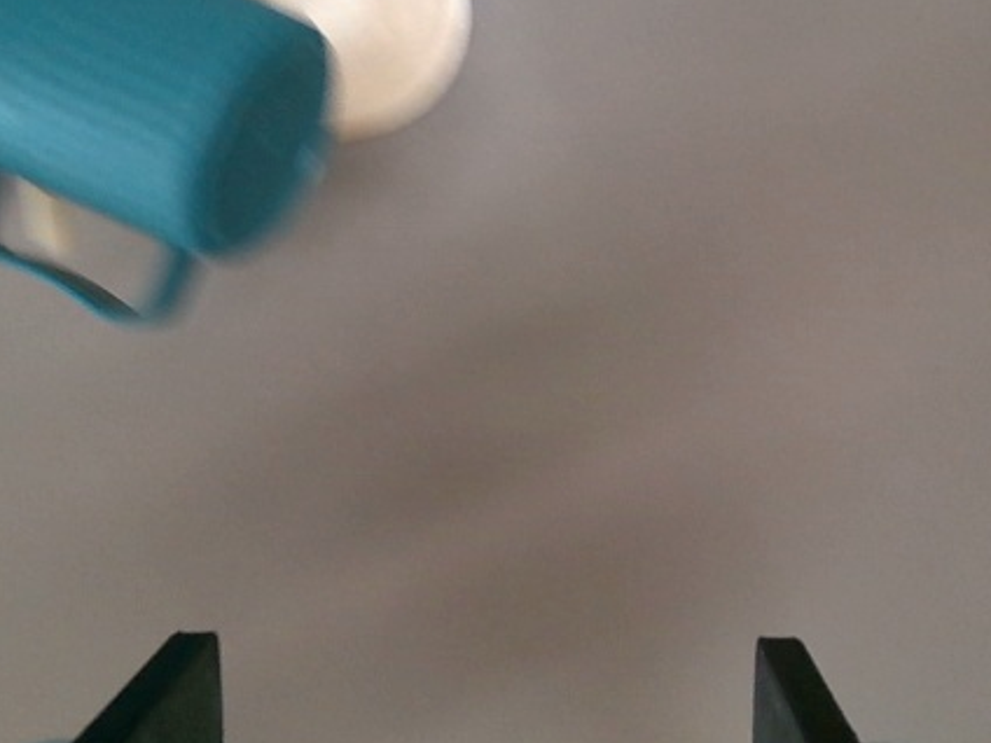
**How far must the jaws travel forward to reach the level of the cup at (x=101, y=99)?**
Around 0.081 metres forward.

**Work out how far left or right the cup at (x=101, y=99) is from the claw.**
My estimate is 0.107 metres to the left.

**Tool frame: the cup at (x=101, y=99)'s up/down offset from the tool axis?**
Move 0.110 metres up.

